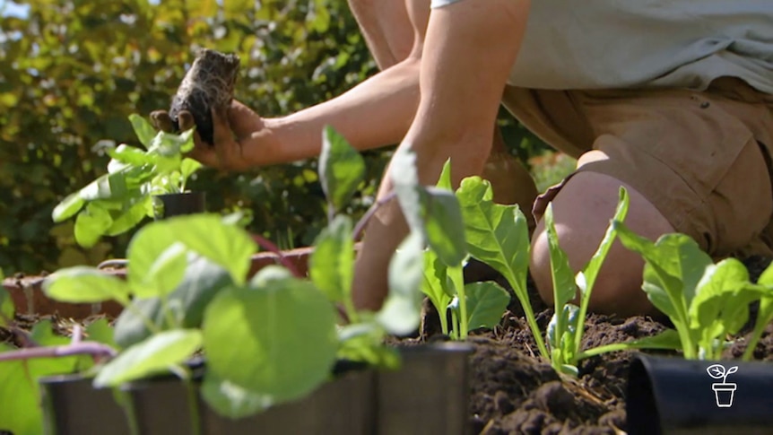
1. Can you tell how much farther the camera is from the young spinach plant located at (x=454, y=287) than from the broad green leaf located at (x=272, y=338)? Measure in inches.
~14.6 inches
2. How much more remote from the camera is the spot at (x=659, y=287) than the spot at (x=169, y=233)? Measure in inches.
~6.5 inches
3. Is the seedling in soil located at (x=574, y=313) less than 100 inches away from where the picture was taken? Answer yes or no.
yes
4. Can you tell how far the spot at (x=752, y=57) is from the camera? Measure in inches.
~54.5 inches
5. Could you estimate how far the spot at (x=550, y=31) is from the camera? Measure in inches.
~55.1 inches
